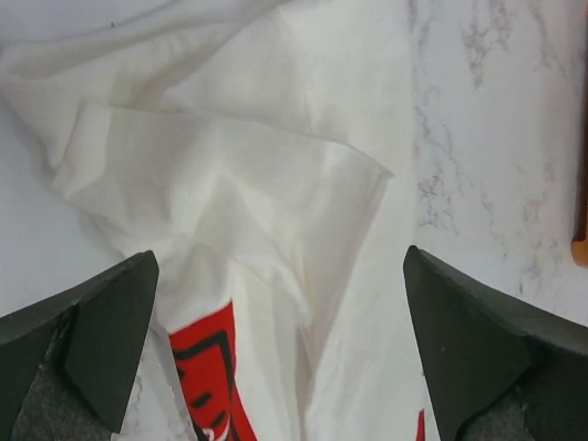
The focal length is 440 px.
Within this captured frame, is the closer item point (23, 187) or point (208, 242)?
point (23, 187)

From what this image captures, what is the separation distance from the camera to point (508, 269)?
434 millimetres

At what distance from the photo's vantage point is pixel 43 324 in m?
0.083

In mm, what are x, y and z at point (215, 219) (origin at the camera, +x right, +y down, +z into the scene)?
(-45, 0, 245)

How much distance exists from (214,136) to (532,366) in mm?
195

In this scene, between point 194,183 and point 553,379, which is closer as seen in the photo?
point 553,379

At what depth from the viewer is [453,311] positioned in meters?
0.108

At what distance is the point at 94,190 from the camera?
0.677ft

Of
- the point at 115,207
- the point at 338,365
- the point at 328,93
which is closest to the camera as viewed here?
the point at 115,207

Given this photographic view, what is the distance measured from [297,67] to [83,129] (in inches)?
4.96

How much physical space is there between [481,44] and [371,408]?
0.307 metres

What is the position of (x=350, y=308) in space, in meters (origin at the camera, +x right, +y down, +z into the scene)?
(0.041, 0.064, 0.320)

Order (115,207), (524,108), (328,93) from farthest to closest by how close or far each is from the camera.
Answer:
(524,108), (328,93), (115,207)

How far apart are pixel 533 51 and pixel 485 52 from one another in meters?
0.073

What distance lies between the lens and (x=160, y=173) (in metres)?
0.222

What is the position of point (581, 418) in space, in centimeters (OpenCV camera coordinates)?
(4.1, 2.8, 6.3)

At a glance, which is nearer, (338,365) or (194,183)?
(194,183)

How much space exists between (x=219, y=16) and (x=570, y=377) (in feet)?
0.733

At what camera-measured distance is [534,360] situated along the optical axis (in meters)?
0.073

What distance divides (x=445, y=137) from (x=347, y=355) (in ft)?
0.607

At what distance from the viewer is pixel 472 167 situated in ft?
1.215

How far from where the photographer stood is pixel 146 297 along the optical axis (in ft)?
0.447

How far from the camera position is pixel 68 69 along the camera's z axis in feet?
0.624
